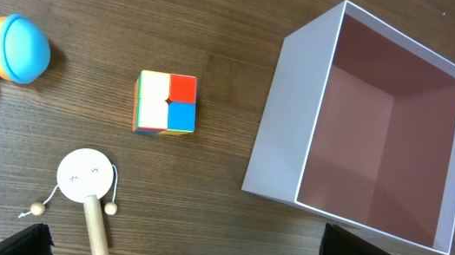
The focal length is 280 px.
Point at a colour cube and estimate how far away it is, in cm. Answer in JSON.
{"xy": [164, 90], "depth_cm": 24.5}
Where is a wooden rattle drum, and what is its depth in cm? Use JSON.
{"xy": [85, 171], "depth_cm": 26.1}
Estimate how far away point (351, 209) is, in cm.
35.5
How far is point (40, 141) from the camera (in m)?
0.261
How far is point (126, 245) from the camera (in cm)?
27.8
